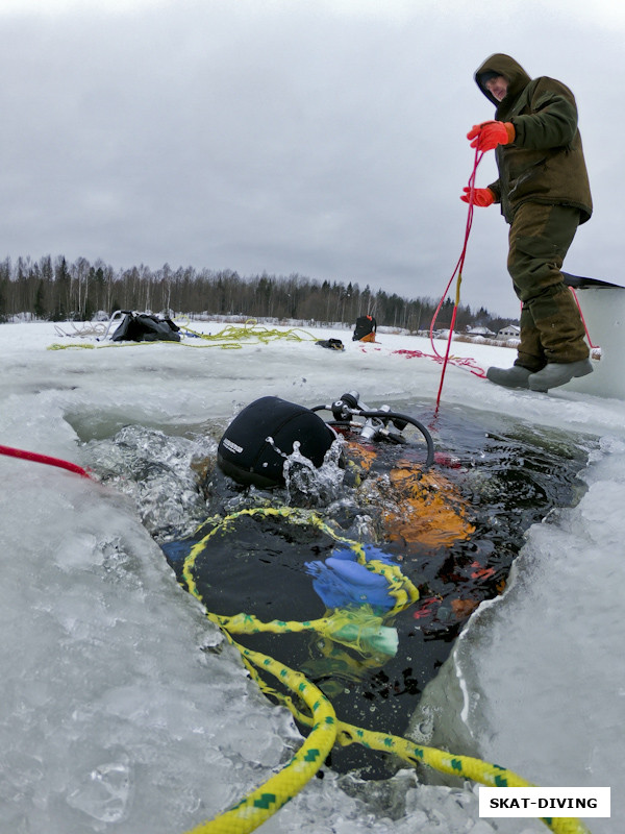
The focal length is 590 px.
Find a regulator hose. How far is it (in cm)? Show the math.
Pixel: (406, 420)
Edges: (359, 411), (433, 448)
Apparent span = √((433 - 359)² + (448 - 411)²) = 83 px
Real span ≈ 29.6 cm
Distance from the camera = focal length × real span / apparent span = 590 × 29.6 / 83 = 210.4 cm
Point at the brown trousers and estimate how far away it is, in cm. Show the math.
Pixel: (545, 285)
Edges: (539, 203), (551, 360)
Apparent span = √((551 - 539)² + (360 - 203)²) = 157 px
Real span ≈ 75.0 cm
Distance from the camera = focal length × real span / apparent span = 590 × 75.0 / 157 = 281.8 cm
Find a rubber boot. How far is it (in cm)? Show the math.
Pixel: (558, 374)
Edges: (529, 384), (591, 364)
Apparent span = √((591 - 529)² + (384 - 364)²) = 65 px
Real span ≈ 32.3 cm
Distance from the camera = focal length × real span / apparent span = 590 × 32.3 / 65 = 293.2 cm
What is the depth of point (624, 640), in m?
1.176
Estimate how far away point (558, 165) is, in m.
2.721
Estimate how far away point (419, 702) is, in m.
1.185
